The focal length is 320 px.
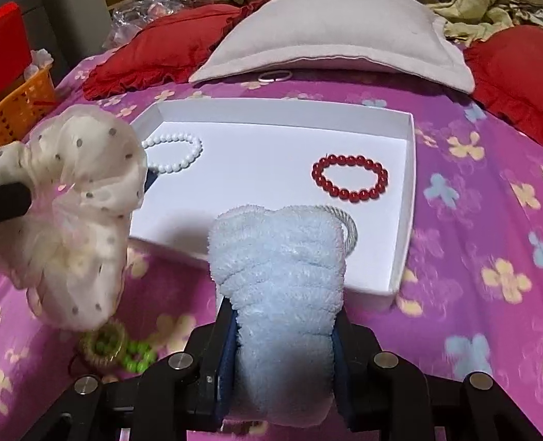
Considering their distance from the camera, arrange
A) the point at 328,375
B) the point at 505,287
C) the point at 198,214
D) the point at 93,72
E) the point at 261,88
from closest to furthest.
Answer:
the point at 328,375 < the point at 505,287 < the point at 198,214 < the point at 261,88 < the point at 93,72

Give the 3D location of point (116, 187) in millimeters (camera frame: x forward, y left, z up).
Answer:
(147, 78, 17)

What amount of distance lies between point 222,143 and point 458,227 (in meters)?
0.263

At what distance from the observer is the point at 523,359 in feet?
0.496

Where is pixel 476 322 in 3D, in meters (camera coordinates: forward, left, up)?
(0.179, -0.141, -0.070)

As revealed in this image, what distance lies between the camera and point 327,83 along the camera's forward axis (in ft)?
1.389

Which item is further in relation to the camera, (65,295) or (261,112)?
(261,112)

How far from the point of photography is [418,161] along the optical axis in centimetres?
28.6

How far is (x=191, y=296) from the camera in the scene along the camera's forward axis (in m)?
0.234

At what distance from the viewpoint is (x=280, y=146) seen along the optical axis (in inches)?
13.13

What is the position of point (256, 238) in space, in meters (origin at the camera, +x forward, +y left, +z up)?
(0.106, 0.005, -0.006)

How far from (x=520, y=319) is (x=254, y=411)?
0.664 feet

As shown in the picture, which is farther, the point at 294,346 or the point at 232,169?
the point at 232,169

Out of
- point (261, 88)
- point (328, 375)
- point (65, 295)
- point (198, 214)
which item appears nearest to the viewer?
point (328, 375)

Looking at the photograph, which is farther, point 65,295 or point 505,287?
point 505,287

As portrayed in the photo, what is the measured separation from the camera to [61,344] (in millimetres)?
217

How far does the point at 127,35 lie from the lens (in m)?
0.787

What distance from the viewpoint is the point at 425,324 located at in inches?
7.42

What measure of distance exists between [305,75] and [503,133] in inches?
11.61

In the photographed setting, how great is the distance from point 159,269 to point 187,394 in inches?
7.80

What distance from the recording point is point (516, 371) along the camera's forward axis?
0.148m

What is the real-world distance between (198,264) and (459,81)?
37.4 cm

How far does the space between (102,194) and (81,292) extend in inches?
2.06
